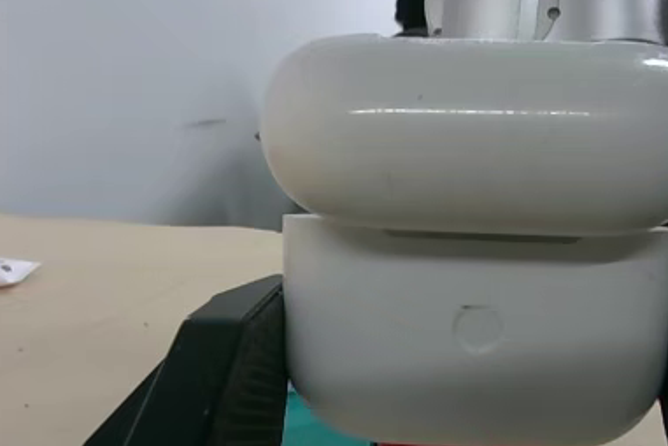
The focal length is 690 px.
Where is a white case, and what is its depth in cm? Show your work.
Location: (484, 264)
Edges: (286, 327), (666, 342)
Span in the image = √((666 - 286)² + (342 - 327)²) = 380 px
True span ≈ 4.9 cm
Distance = focal length · true span / span in the image = 690 · 4.9 / 380 = 8.9 cm
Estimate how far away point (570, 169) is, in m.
0.074
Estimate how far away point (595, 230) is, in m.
0.079
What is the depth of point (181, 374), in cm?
7.0
